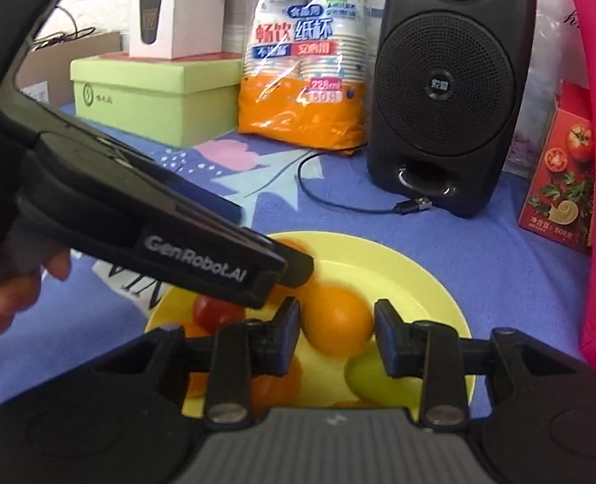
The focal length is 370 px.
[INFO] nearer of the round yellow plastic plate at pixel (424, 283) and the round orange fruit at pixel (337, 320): the round orange fruit
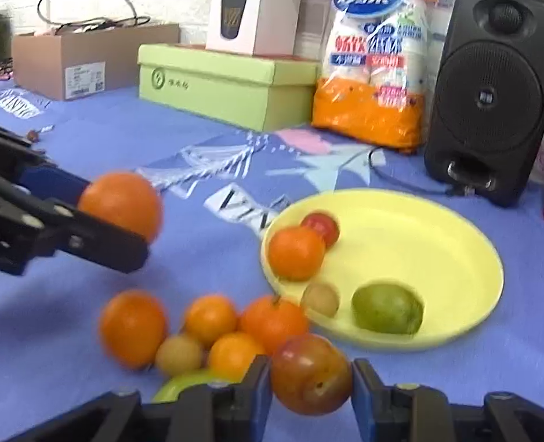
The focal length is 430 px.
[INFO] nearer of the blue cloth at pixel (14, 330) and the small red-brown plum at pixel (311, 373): the small red-brown plum
